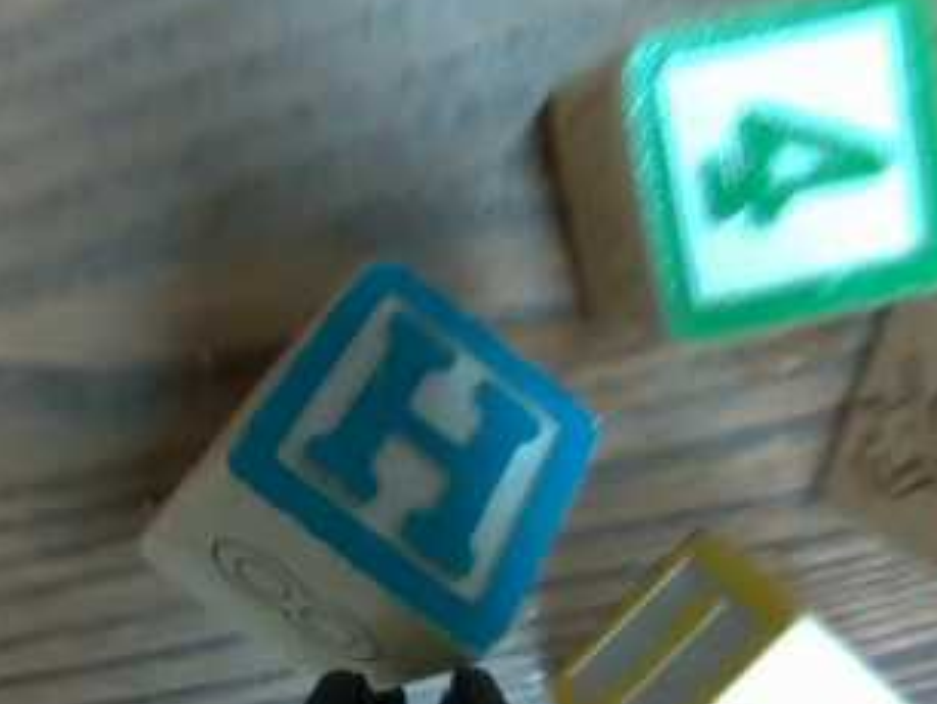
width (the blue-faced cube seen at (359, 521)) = 3.0 centimetres
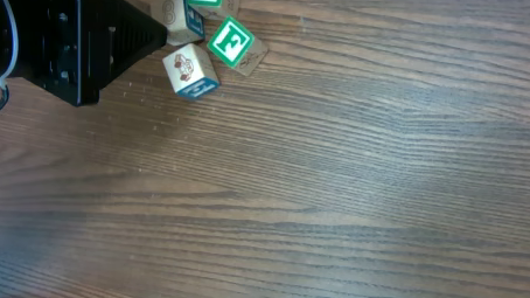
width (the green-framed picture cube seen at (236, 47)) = 4.0 centimetres
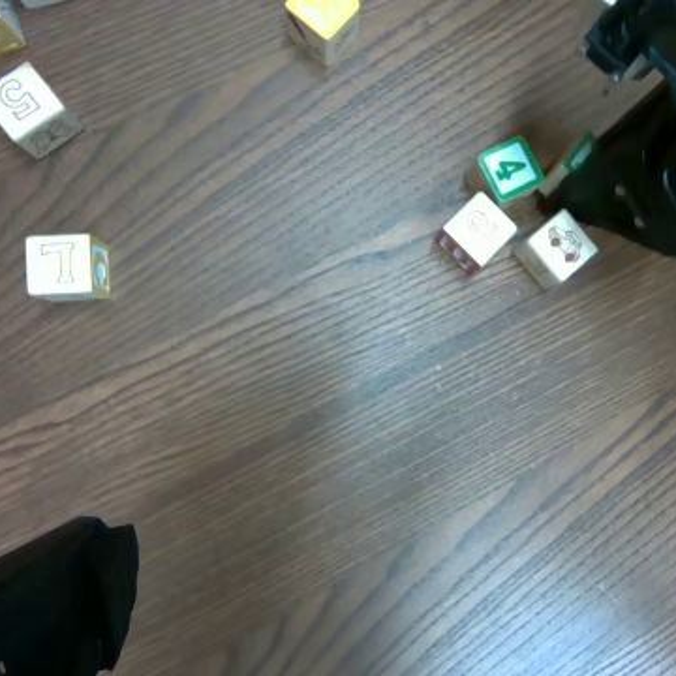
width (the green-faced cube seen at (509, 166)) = 2.9 centimetres
